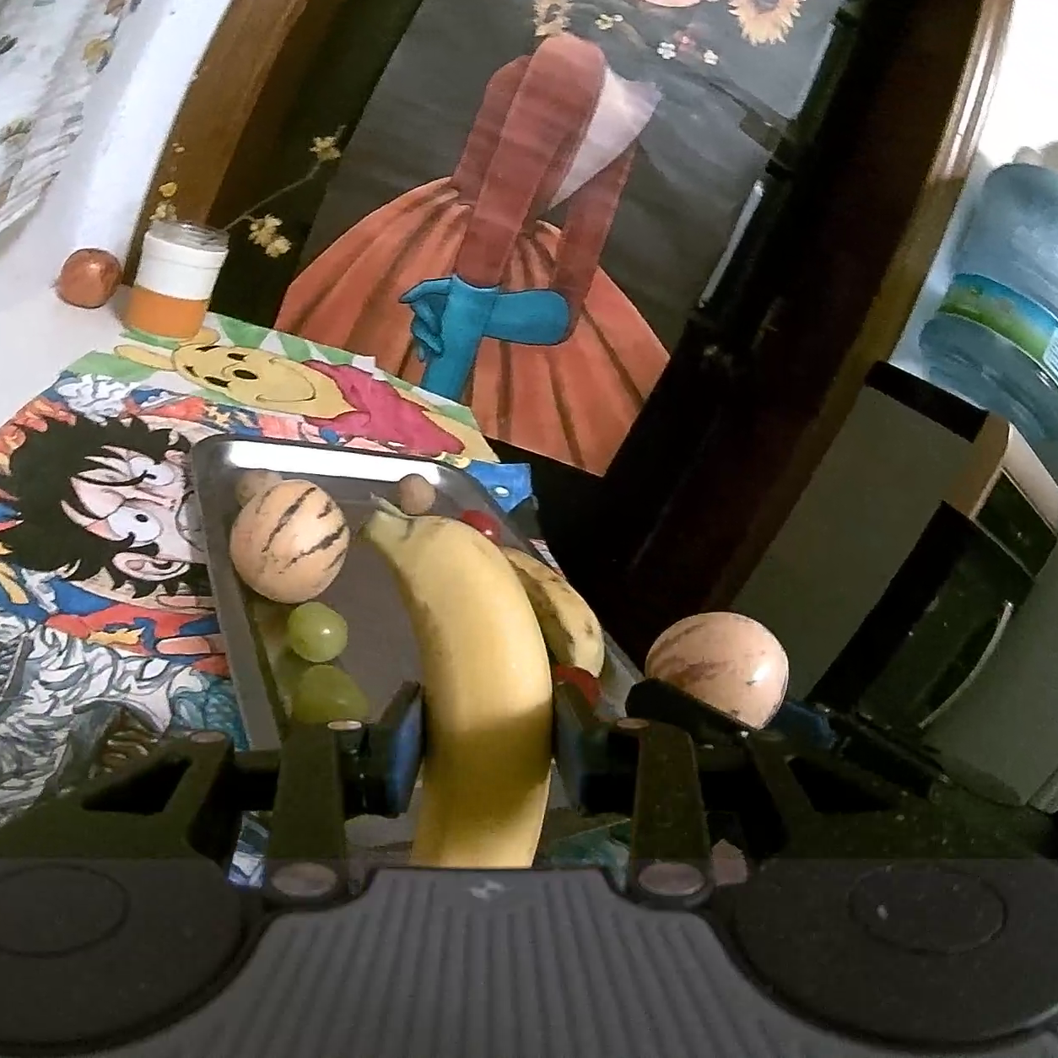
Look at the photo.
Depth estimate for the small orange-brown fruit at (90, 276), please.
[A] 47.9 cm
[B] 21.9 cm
[A]
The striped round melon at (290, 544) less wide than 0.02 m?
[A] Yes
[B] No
[B]
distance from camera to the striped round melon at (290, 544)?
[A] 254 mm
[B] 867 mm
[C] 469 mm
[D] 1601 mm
[A]
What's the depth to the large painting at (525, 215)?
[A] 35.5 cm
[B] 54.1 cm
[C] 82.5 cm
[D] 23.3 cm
[C]
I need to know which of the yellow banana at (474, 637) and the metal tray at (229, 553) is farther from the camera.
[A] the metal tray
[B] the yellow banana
[A]
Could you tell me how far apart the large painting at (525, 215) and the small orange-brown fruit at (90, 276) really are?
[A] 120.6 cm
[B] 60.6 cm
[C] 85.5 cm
[B]
